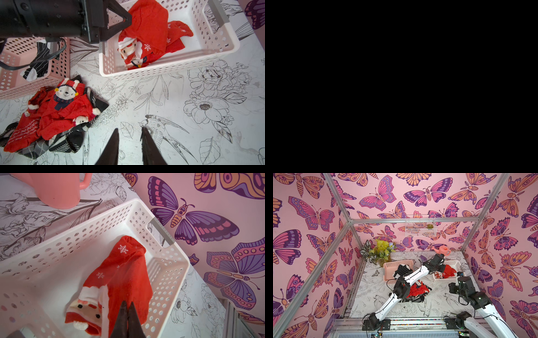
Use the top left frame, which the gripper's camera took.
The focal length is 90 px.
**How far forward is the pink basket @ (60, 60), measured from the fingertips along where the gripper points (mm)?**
About 253 millimeters.

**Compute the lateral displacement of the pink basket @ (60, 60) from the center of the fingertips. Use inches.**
9.6 inches left.

